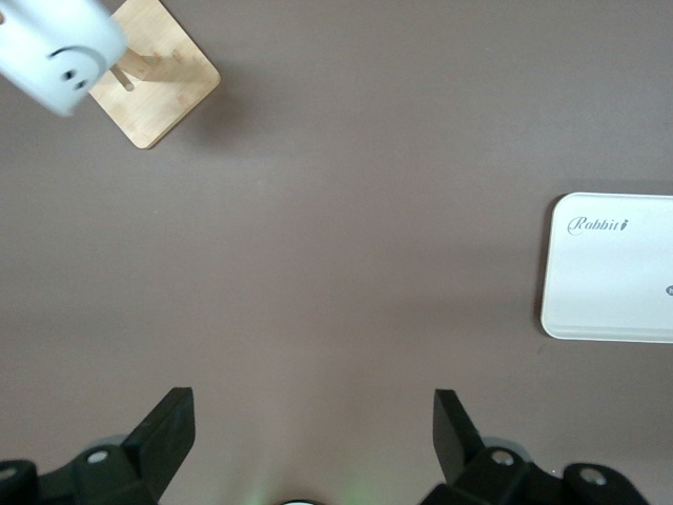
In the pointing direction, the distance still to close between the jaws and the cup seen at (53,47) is 15.6cm.
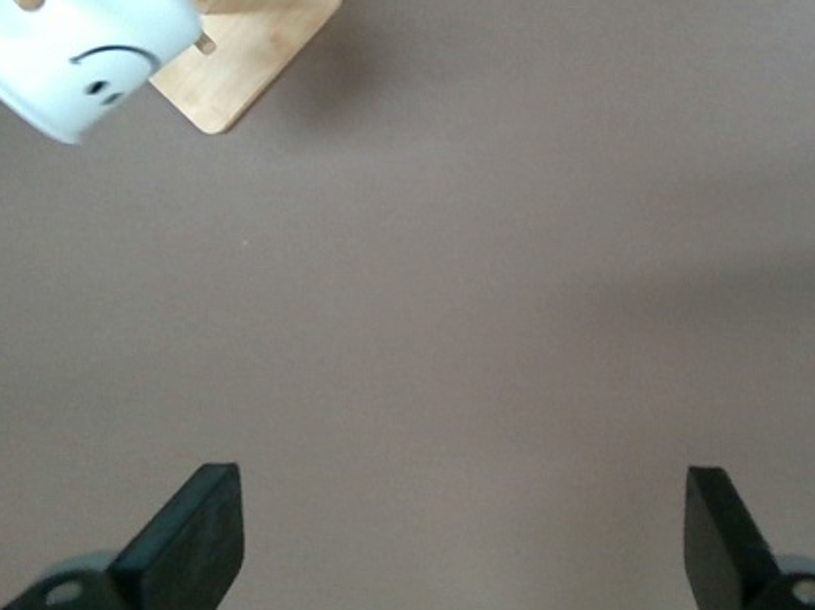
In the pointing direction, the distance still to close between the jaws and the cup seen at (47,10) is 15.4cm.
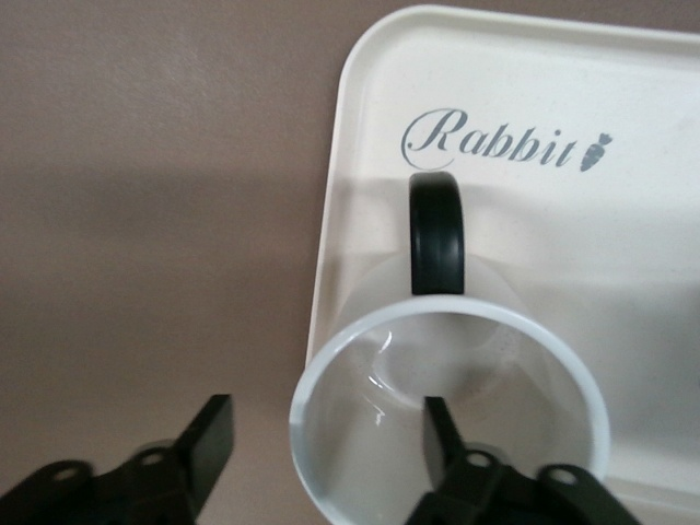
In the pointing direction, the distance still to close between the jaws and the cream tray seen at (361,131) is 3.4cm.
